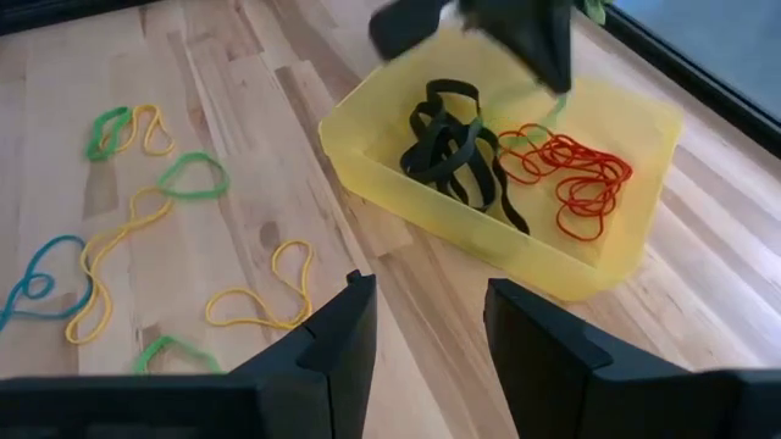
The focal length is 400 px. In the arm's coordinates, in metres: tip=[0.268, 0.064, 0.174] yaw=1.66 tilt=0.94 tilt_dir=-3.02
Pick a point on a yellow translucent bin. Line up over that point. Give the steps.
Yellow translucent bin: at (627, 126)
Spot straight below the gripper: (427, 403)
Gap right in the picture ≈ 0.202 m
Gap up in the picture ≈ 0.242 m
Picture right, in the arm's axes = (cos(yaw), sin(yaw)) = (cos(1.66), sin(1.66)) = (-0.089, 0.996)
Picture up, in the arm's axes = (-sin(yaw), cos(yaw)) = (-0.996, -0.089)
Move = gap right × picture right + gap up × picture up = 0.202 × (-0.089, 0.996) + 0.242 × (-0.996, -0.089) = (-0.259, 0.180) m
New position = tip + move = (0.268, 0.064) + (-0.259, 0.180) = (0.009, 0.244) m
Length of the move = √((-0.259)² + 0.180²) = 0.315 m
Lined up already (within 0.02 m)? 0.315 ≥ 0.02, so no
